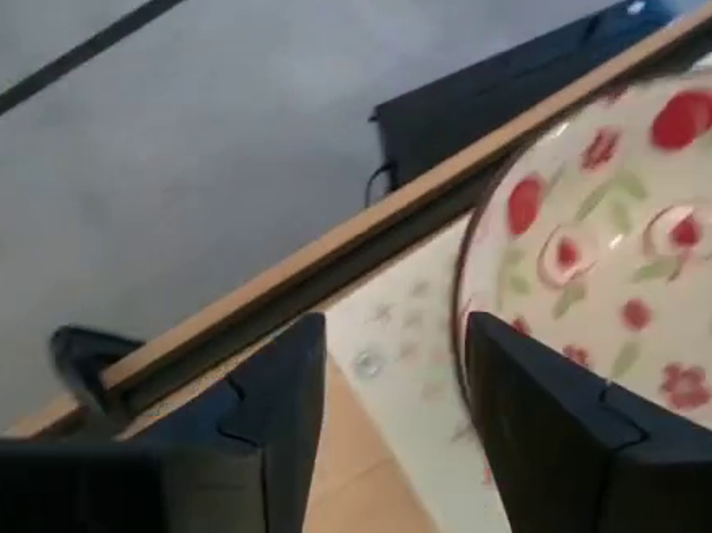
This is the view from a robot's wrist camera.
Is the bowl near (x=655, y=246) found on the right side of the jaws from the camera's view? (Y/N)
Y

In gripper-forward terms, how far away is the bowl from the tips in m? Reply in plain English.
0.079 m in the pointing direction.

